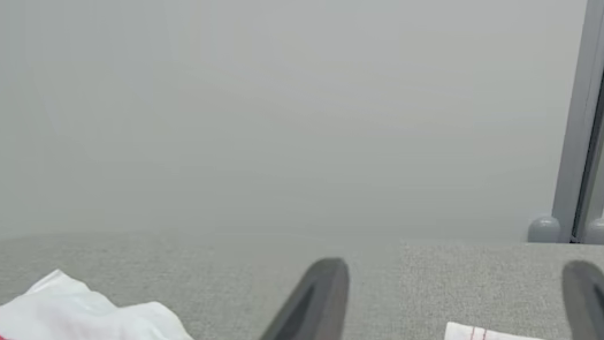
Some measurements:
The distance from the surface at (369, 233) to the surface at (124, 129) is 29 centimetres.
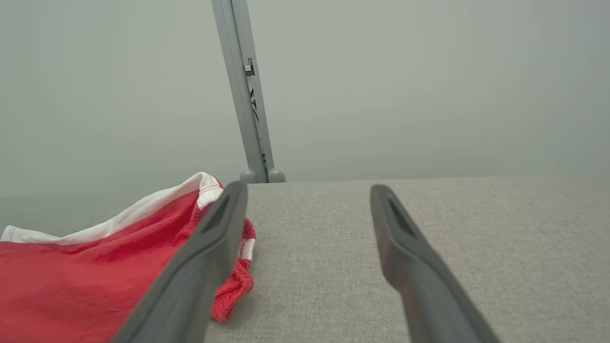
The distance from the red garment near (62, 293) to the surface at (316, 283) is 20 centimetres.
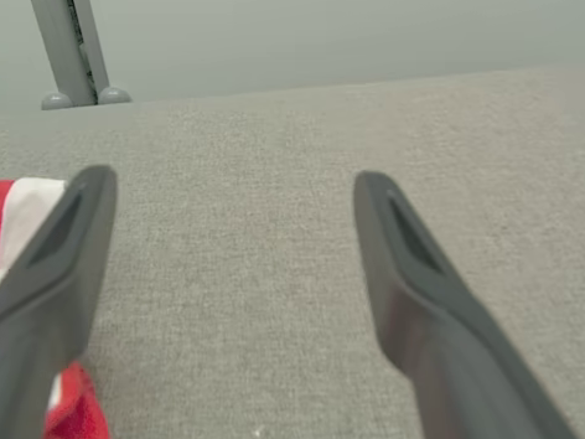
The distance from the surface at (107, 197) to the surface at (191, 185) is 22 centimetres.
